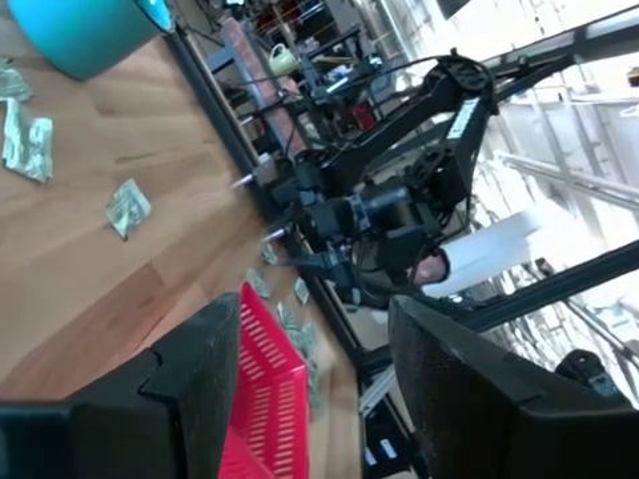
> The spot at <60, 386> or the spot at <563, 281>: which one is farther away from the camera? Format: JSON
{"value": "spot at <563, 281>"}
> Check whether the distance from the camera to the spot at <583, 322> is below 6000 mm. Format: JSON
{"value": true}
> Please estimate how far the spot at <60, 386> lies from the spot at <119, 120>. Give it in millimetres. Format: JSON
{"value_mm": 287}
> How much farther than the spot at <36, 351> is the spot at <558, 119> from the camera in millimetres? Format: JSON
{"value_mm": 3592}
> The spot at <246, 57> farther than the spot at <119, 120> by in millimetres? Format: JSON
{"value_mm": 1243}
> Determine the distance from the spot at <558, 119> to the spot at <583, 322>. Give it in millimetres. Format: JSON
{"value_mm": 1763}
> how far the spot at <246, 57> from the spot at <36, 351>
Give it in millimetres. Format: JSON
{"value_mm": 1640}
